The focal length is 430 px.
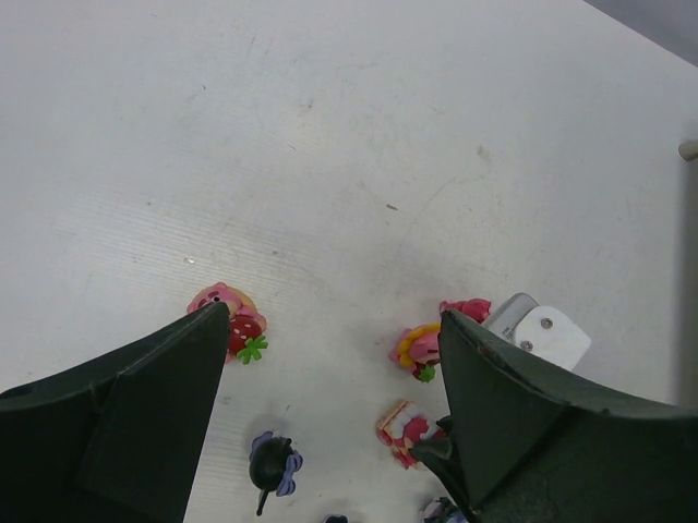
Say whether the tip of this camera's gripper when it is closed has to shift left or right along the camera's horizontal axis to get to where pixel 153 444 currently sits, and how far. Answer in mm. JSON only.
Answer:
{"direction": "left", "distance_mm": 37}

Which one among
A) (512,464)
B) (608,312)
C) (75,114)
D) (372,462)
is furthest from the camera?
(608,312)

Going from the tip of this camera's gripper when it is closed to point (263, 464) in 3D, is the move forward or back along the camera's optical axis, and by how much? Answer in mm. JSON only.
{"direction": "forward", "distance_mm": 160}

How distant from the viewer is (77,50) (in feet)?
1.139

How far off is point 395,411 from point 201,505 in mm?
177

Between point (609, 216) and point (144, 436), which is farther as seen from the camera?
point (609, 216)

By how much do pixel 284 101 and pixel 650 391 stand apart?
524 millimetres

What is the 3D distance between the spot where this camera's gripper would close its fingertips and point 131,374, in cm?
7.5

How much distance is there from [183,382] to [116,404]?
32 mm

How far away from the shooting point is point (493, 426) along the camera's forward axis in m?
0.093

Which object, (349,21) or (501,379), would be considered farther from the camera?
(349,21)

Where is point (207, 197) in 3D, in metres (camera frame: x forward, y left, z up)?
(0.366, 0.119, 0.059)

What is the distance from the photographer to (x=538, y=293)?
0.465 meters

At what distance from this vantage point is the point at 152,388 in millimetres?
92

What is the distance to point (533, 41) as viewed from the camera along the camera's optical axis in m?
0.507

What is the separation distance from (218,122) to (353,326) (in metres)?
0.218

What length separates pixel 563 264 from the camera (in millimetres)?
481

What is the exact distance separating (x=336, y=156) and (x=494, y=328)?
0.833ft

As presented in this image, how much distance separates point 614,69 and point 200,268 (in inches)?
22.22

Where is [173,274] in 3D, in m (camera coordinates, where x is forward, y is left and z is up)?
(0.350, 0.142, -0.006)

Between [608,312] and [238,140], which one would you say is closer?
[238,140]

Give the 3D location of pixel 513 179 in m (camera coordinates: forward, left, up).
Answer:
(0.472, -0.184, 0.096)

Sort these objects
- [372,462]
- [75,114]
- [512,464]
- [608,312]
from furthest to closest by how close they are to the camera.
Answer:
[608,312], [372,462], [75,114], [512,464]

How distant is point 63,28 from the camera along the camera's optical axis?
34.6cm

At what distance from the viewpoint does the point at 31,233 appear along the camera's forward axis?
321mm

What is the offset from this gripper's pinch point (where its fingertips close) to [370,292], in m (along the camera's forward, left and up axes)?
(0.254, -0.027, -0.007)

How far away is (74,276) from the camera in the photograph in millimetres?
327
